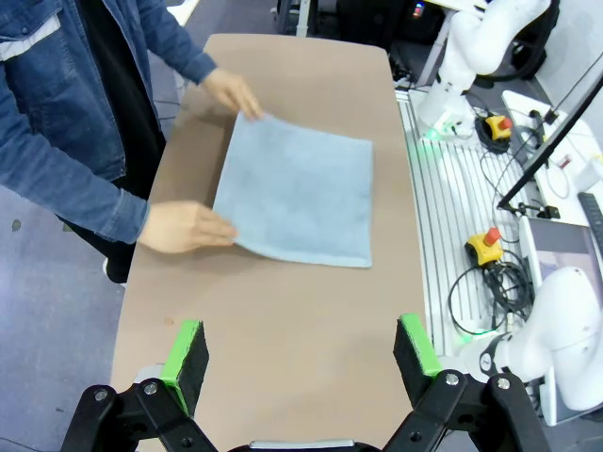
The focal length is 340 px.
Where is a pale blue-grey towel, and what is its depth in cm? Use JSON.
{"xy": [294, 193], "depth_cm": 73.7}
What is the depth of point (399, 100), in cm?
112.1
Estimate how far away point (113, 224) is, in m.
0.50
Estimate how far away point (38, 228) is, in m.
1.55
